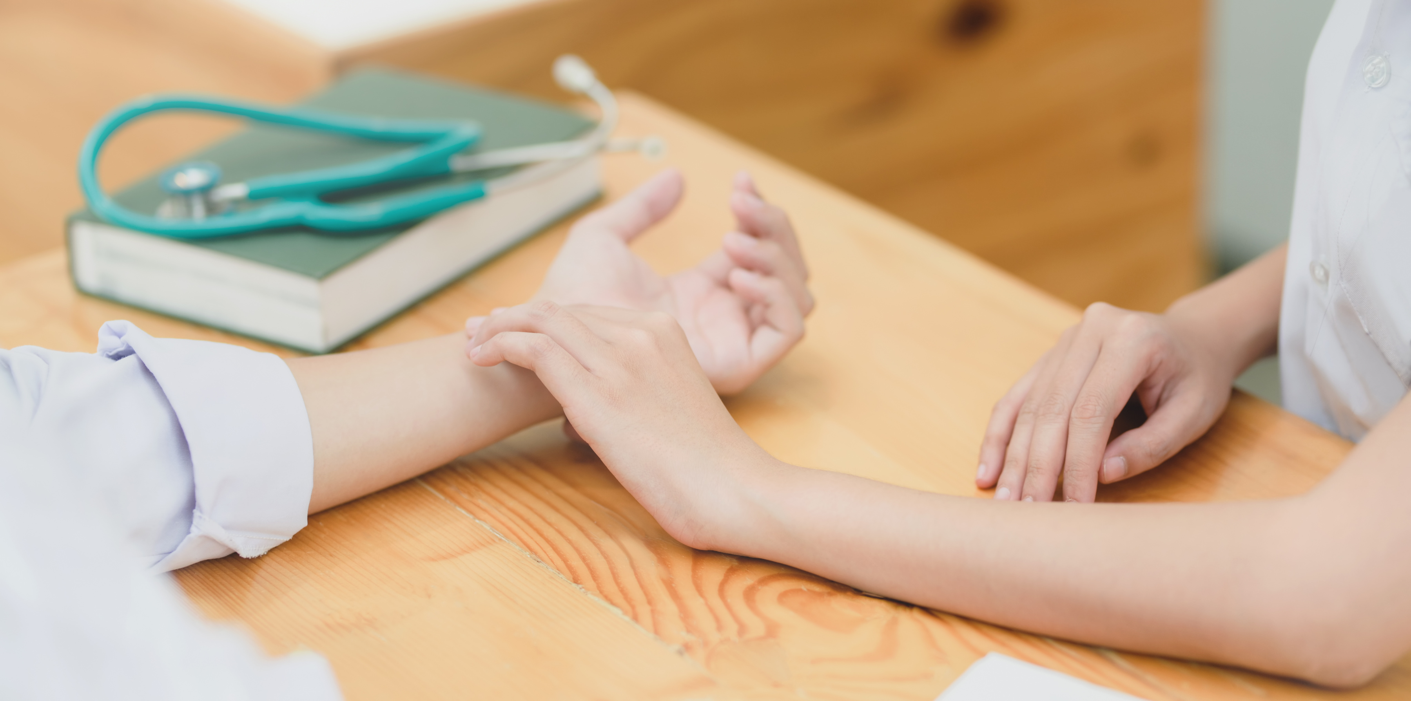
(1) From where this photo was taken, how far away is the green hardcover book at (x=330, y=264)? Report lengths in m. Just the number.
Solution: 0.896
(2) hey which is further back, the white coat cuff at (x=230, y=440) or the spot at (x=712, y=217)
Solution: spot at (x=712, y=217)
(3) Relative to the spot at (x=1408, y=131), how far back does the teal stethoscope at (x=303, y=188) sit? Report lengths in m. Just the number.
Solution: 0.200
